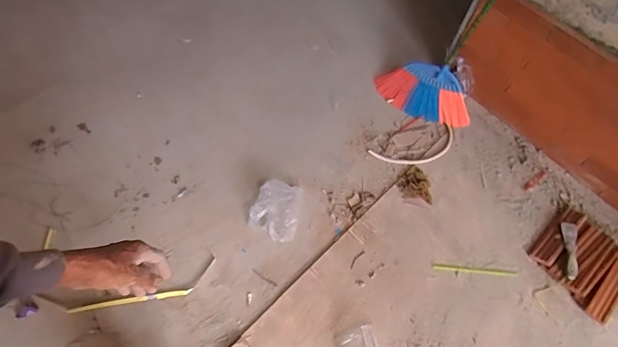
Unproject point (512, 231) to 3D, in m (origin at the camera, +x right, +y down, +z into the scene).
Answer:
(0.646, 0.185, 1.299)

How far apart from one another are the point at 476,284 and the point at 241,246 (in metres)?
0.722

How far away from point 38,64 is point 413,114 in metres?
1.382

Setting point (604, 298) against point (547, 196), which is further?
point (547, 196)

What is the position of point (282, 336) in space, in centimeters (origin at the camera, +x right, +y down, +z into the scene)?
(-7.5, 46.4, 116.3)

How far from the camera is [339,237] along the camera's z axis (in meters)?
1.280

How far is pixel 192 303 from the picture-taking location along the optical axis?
46.65 inches

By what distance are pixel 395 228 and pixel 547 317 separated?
1.642 ft

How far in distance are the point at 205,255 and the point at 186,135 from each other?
431mm

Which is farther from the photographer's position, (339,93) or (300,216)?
(339,93)

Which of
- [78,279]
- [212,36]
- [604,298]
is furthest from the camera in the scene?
[212,36]

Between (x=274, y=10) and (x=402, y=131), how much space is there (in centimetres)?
75.6

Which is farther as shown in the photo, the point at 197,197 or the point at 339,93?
the point at 339,93

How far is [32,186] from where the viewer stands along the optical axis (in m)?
1.317

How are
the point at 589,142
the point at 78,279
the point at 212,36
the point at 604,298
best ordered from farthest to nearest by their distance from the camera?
the point at 212,36 > the point at 589,142 > the point at 604,298 > the point at 78,279

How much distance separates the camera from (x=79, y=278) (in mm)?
488

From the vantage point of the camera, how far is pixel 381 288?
1218 millimetres

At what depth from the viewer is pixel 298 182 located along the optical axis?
1.350 m

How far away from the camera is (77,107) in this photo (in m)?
1.447

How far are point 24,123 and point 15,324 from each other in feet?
2.298

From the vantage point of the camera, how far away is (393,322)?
1178mm

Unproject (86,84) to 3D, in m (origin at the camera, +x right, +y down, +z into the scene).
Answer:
(-0.810, -0.324, 1.484)

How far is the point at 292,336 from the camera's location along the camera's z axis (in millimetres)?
1163
